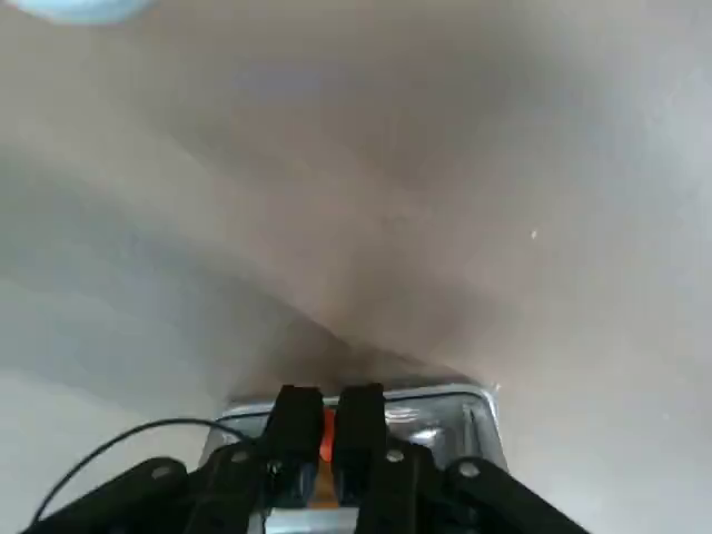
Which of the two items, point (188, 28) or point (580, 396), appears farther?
point (580, 396)

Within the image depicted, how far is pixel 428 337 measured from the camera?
6.77 inches

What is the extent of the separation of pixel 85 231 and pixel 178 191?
0.126 ft

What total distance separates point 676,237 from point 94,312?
211 mm

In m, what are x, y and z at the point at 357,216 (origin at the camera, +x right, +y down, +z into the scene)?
(-0.001, -0.018, 0.137)

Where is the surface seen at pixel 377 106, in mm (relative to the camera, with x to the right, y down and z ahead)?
(5, -44, 115)

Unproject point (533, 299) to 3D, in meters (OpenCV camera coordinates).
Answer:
(0.064, 0.010, 0.158)

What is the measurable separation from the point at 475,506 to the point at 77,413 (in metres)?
0.20

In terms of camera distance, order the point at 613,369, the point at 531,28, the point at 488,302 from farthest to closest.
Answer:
the point at 613,369
the point at 488,302
the point at 531,28

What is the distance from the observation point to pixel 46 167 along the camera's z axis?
127 millimetres

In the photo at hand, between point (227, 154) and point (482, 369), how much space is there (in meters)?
0.13

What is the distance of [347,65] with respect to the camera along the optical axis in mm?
109

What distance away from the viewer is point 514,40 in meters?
0.10

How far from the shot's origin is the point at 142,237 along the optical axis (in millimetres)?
143

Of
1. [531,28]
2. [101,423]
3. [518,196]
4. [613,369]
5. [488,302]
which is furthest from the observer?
[101,423]

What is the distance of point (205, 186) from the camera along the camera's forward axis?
0.13 m

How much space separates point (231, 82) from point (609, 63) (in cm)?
9.6

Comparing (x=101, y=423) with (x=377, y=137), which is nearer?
(x=377, y=137)

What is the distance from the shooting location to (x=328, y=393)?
197 millimetres

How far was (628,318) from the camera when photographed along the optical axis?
0.16 meters

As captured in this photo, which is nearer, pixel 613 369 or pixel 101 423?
pixel 613 369

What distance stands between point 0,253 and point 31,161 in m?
0.04

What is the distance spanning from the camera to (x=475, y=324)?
167 mm
